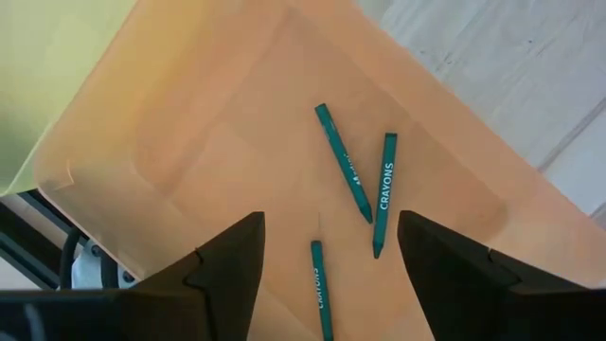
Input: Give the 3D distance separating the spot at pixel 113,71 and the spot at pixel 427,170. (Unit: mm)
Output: 225 millimetres
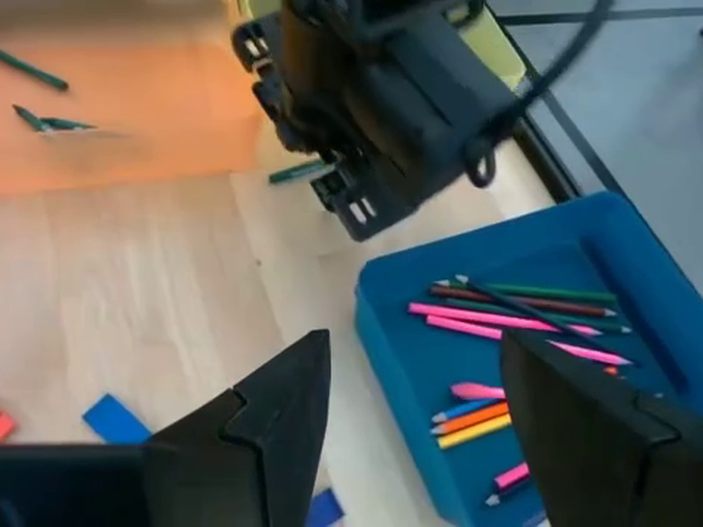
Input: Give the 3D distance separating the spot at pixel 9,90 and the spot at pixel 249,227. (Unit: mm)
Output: 246 millimetres
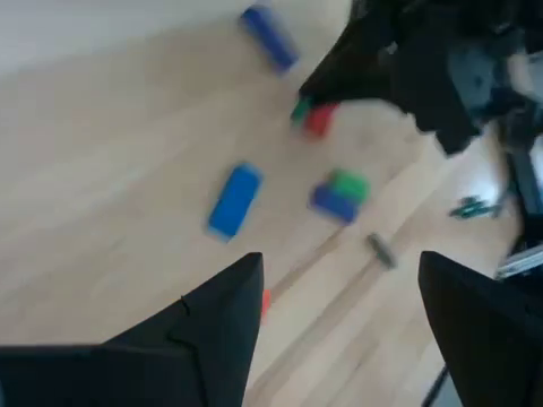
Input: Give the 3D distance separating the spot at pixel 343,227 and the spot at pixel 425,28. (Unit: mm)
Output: 176 millimetres
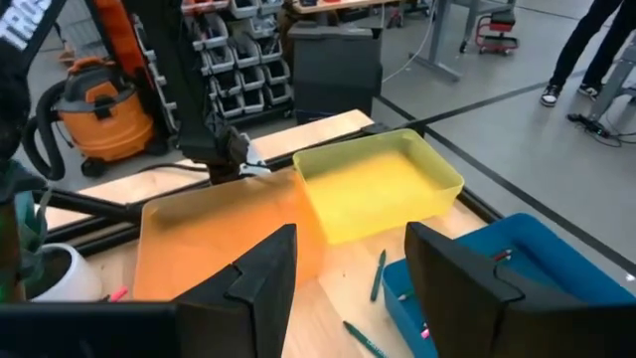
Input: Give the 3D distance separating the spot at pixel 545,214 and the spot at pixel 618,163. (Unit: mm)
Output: 772 millimetres
